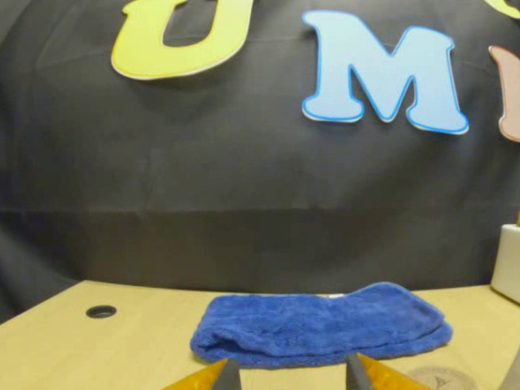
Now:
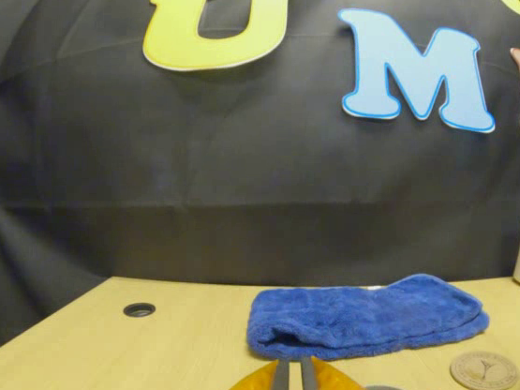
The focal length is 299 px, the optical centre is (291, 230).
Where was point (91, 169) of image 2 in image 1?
[62, 175]
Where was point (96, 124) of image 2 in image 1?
[68, 132]
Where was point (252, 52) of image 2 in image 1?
[212, 58]
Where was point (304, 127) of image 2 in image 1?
[264, 132]
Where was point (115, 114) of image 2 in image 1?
[85, 123]
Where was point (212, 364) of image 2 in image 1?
[156, 364]
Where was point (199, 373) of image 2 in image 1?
[140, 374]
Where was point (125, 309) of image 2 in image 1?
[88, 311]
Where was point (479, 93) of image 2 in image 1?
[451, 93]
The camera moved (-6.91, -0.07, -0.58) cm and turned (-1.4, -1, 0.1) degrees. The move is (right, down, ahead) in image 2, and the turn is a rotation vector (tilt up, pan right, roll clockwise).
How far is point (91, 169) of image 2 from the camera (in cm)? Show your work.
In image 1: (62, 175)
Lens distortion: too large to triangulate
Estimated depth: about 50.7 cm
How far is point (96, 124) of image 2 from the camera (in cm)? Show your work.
In image 1: (68, 132)
Lens distortion: too large to triangulate
Estimated depth: about 48.8 cm
